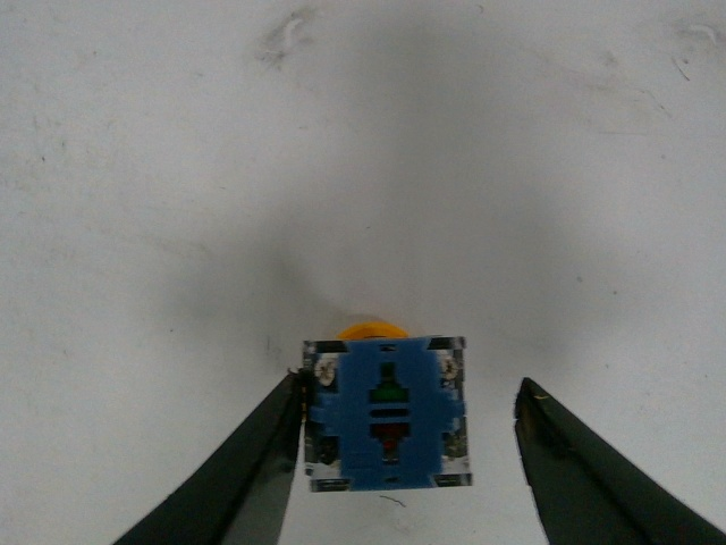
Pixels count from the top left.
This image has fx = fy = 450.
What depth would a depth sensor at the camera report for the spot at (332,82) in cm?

17.6 cm

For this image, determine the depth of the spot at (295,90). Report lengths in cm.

17.6 cm

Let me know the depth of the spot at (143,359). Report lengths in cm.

16.0 cm

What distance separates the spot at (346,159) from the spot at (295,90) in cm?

3.5 cm

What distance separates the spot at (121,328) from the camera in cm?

16.2 cm

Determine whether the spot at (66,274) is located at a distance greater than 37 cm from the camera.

nope

